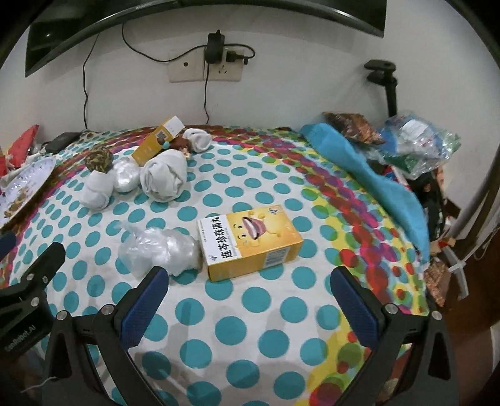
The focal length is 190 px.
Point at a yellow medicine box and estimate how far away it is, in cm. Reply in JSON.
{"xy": [242, 243], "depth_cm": 15.5}
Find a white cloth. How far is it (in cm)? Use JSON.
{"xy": [164, 175], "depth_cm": 19.5}
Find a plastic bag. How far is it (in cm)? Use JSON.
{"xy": [152, 247], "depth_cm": 14.0}
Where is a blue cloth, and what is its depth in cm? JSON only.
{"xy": [403, 206], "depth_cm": 22.9}
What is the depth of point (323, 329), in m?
0.131
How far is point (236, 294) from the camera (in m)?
0.152
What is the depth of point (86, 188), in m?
0.176
